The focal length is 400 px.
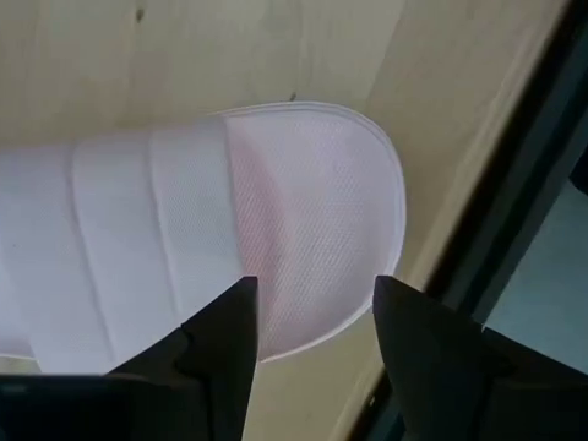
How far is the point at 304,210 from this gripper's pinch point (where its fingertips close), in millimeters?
52

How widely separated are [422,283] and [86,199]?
13.7 centimetres

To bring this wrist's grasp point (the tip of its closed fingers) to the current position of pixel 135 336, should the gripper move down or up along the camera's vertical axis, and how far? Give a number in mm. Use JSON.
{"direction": "down", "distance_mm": 22}

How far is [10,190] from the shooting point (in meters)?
0.129

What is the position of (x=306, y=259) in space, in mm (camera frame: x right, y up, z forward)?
(5, -16, 160)

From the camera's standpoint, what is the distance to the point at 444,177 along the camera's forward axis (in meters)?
0.164

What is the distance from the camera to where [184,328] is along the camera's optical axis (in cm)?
7.1

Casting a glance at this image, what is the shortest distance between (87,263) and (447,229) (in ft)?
0.463

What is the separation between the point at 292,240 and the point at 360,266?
0.095 ft

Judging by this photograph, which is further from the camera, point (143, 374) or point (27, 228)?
point (27, 228)

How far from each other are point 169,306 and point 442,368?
0.330 ft

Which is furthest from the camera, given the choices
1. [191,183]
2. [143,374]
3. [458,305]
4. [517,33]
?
[458,305]

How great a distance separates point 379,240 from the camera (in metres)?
0.155

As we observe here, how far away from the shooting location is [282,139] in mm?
150

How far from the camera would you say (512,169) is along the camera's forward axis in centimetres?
15.8

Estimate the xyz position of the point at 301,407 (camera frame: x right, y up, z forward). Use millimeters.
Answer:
(4, -92, 193)

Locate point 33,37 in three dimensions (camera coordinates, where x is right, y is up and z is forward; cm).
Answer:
(-11.3, 8.0, 16.5)

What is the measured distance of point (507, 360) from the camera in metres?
0.063

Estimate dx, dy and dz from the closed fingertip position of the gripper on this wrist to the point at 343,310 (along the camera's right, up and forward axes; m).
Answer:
(0.017, -0.016, 0.052)

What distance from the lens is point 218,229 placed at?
13.4 cm

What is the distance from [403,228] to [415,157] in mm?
31

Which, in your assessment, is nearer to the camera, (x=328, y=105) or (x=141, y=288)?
(x=141, y=288)

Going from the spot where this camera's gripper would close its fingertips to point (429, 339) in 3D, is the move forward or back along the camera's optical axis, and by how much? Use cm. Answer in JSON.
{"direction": "back", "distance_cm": 3.7}

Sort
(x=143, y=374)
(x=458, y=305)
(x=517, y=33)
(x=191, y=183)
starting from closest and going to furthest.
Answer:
1. (x=143, y=374)
2. (x=191, y=183)
3. (x=517, y=33)
4. (x=458, y=305)

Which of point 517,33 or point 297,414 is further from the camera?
point 297,414

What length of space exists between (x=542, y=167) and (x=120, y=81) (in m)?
0.174

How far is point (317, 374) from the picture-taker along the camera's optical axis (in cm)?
18.8
